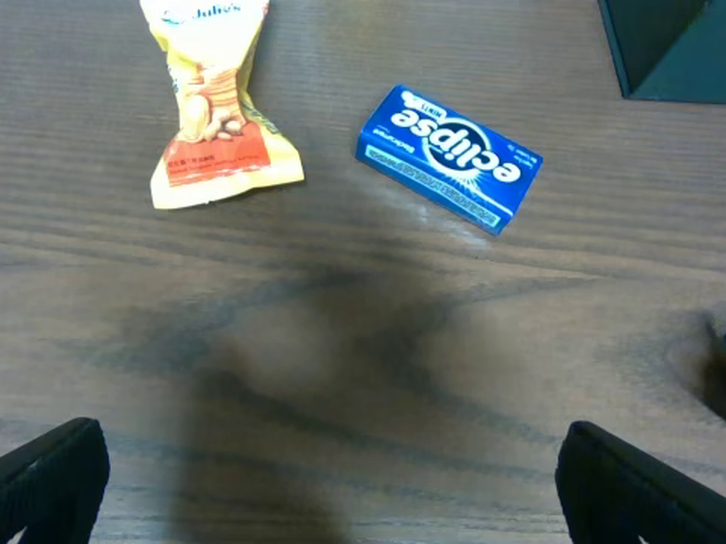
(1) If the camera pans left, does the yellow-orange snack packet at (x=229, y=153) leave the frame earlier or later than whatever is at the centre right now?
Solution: later
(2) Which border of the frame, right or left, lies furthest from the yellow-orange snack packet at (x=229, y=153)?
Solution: right
